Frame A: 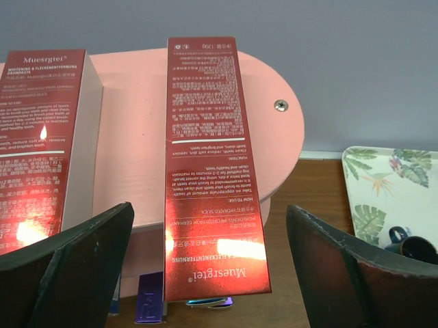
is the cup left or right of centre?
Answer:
right
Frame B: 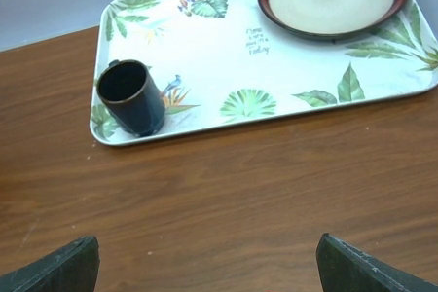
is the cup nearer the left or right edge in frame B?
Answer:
left
